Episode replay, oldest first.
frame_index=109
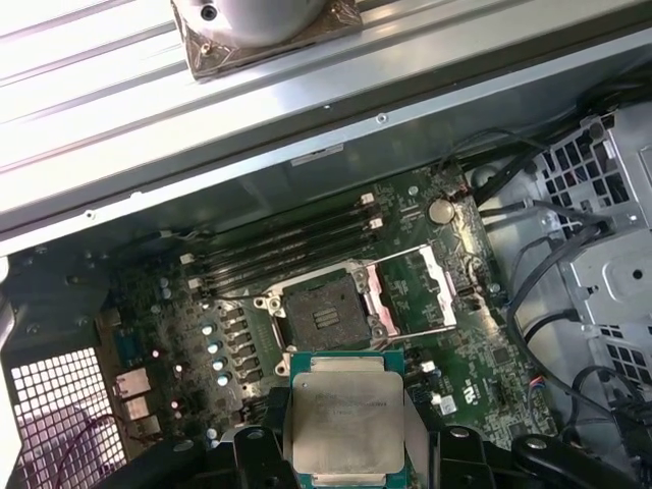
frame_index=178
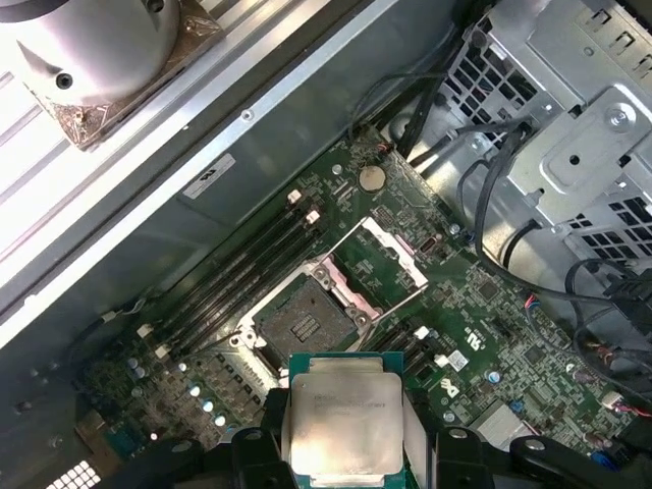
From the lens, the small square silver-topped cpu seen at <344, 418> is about 0.152 m away.
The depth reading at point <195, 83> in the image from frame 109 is 0.364 m.
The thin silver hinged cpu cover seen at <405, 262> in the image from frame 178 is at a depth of 0.306 m.
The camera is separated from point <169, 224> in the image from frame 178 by 0.214 m.
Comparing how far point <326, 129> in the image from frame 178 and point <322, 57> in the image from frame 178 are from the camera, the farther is point <326, 129> in the image from frame 178.
